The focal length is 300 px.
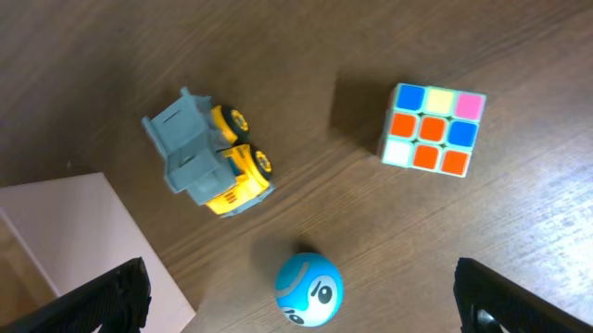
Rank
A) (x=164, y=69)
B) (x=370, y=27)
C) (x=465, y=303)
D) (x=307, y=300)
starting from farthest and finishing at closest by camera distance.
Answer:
(x=164, y=69) → (x=370, y=27) → (x=307, y=300) → (x=465, y=303)

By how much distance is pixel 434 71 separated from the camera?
0.818ft

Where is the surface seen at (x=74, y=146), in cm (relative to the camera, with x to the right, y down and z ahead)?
(-24.2, -2.1, 32.9)

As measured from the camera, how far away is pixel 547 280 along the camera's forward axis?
24.9 cm

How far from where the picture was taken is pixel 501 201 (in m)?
0.249

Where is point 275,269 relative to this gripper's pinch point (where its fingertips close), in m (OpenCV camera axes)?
(-0.018, 0.068, 0.201)

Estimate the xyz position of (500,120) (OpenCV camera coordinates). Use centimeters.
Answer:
(16.9, -3.7, 24.3)

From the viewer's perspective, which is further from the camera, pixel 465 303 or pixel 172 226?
pixel 172 226

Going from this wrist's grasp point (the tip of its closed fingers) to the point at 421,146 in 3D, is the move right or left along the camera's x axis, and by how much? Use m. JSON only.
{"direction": "right", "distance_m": 0.086}

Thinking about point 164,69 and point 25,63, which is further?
point 25,63

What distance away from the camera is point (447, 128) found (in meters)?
0.199

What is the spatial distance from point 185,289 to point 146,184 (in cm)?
12.0

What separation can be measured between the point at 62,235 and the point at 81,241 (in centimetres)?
1.6

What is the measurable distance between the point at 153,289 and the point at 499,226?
323mm

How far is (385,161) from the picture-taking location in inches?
8.27

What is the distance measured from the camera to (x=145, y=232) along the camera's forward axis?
0.322m

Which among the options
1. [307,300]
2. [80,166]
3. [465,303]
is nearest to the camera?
[465,303]

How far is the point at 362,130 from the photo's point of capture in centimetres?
26.6

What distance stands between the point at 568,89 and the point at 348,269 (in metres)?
0.231

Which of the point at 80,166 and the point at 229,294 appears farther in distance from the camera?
the point at 80,166

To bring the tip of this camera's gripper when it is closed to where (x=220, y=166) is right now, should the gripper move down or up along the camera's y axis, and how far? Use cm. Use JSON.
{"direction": "up", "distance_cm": 3.4}

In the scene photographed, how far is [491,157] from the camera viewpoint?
0.247m

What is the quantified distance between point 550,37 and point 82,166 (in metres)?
0.455

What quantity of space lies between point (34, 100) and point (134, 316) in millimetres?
366

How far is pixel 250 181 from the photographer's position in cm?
24.5

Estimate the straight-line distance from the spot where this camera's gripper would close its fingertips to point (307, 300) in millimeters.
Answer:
152

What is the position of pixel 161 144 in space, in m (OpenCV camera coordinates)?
(-0.104, -0.016, 0.235)
